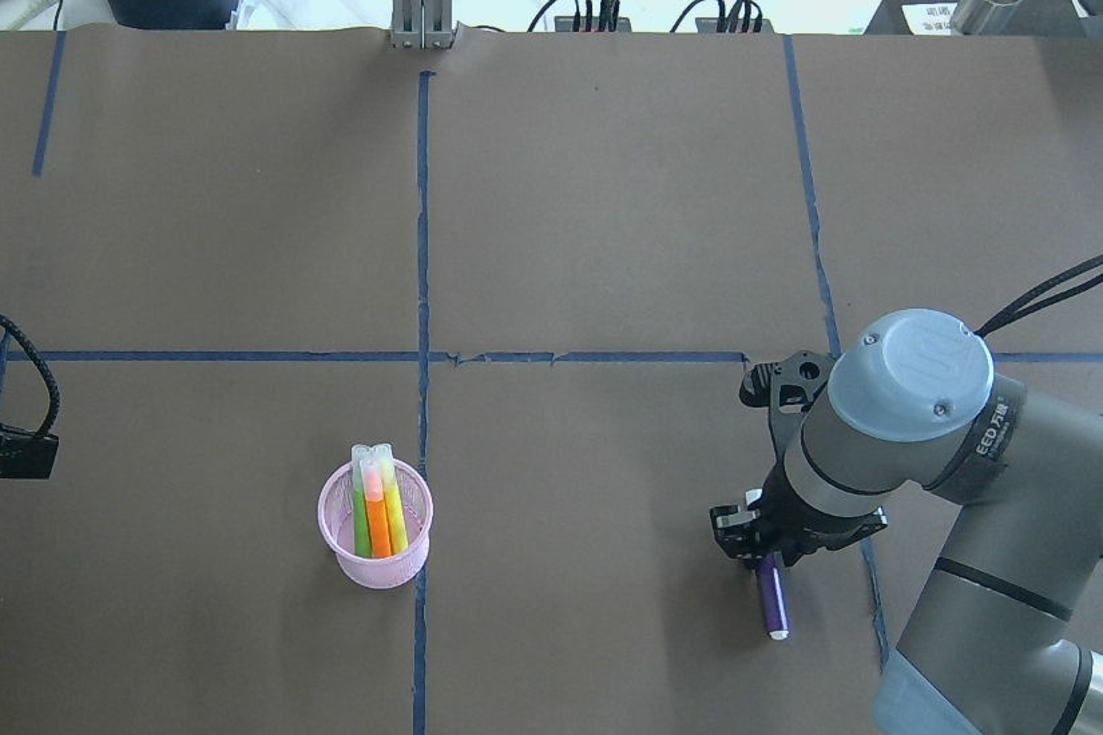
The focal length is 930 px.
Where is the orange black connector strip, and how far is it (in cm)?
(591, 22), 112.2 cm
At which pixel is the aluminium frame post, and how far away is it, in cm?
(419, 18), 99.4 cm
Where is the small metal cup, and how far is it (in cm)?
(980, 11), 107.4 cm
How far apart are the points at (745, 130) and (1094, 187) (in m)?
0.366
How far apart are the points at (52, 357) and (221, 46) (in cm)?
40.8
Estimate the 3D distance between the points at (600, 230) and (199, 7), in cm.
57.7
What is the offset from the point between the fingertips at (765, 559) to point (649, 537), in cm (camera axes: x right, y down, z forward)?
-10.0, -1.8, 1.4
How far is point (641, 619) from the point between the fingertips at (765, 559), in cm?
12.4
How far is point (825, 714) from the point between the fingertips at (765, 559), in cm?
13.7
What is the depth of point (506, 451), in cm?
86.3
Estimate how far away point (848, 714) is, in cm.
78.6
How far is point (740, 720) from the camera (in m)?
0.783
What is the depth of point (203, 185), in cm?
97.2
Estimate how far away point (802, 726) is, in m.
0.780
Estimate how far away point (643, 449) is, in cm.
86.3
